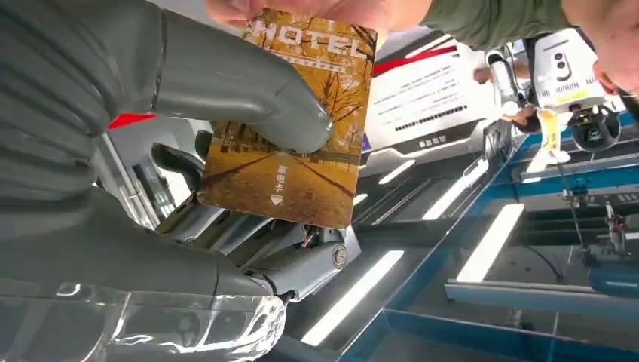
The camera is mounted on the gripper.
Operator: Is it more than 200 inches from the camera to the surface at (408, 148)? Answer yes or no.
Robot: yes
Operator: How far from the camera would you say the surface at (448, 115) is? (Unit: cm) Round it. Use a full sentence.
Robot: The distance from the camera to the surface at (448, 115) is 760 centimeters.
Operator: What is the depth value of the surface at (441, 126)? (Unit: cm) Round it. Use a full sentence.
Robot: The distance from the camera to the surface at (441, 126) is 780 centimeters.
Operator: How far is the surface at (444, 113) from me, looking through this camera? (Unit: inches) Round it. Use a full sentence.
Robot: The surface at (444, 113) is at a depth of 301 inches.
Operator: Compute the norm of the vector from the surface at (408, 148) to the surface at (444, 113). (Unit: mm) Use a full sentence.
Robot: Measured in 3D, the distance from the surface at (408, 148) to the surface at (444, 113) is 1364 millimeters.
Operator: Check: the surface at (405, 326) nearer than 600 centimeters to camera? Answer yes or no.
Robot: yes
